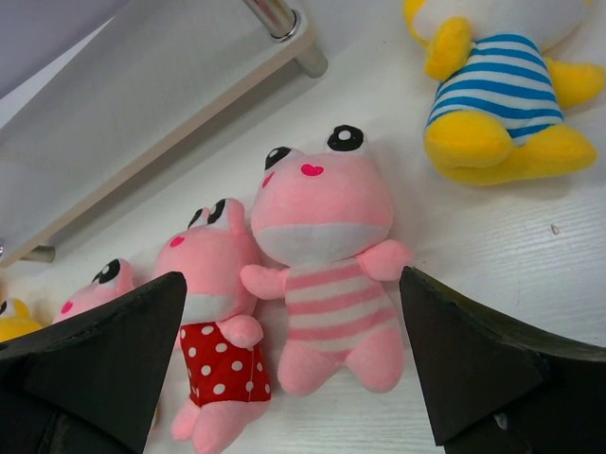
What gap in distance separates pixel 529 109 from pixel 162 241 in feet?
1.234

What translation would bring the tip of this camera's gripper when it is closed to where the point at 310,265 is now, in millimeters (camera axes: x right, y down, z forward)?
(9, 6, 118)

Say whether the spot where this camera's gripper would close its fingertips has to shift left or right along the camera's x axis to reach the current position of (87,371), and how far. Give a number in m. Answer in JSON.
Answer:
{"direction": "left", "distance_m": 0.043}

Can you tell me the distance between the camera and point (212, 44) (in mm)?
353

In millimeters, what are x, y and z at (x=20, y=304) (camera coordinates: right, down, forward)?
(-380, 100, 494)

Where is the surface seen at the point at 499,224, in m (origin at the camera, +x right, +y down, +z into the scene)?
(0.144, -0.004, 0.275)

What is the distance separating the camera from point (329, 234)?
25.0 cm

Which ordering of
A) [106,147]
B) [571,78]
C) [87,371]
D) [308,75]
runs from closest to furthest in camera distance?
[87,371], [571,78], [308,75], [106,147]

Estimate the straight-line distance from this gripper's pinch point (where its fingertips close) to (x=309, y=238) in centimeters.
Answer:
10.8

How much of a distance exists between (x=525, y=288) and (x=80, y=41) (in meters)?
0.688

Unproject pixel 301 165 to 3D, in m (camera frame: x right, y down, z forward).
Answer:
(-0.002, -0.045, 0.268)

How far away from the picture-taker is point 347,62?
1.173ft

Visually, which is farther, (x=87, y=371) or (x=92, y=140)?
(x=92, y=140)

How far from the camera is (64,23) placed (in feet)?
1.815

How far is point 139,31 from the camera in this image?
41.0cm

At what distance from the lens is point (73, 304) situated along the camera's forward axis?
37.2 centimetres

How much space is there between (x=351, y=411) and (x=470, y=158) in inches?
8.45

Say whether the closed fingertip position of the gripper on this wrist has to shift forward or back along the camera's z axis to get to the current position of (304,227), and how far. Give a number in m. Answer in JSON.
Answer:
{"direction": "forward", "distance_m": 0.104}

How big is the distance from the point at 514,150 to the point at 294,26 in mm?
202

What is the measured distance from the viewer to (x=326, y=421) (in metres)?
0.309

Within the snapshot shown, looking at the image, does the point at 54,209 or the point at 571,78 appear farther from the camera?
the point at 54,209

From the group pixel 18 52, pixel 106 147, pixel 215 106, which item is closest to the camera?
pixel 215 106

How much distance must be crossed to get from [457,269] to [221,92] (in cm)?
25.2

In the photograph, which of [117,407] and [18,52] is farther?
[18,52]

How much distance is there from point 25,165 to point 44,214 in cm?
9.5

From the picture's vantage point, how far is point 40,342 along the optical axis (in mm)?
78

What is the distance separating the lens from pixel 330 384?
12.30 inches
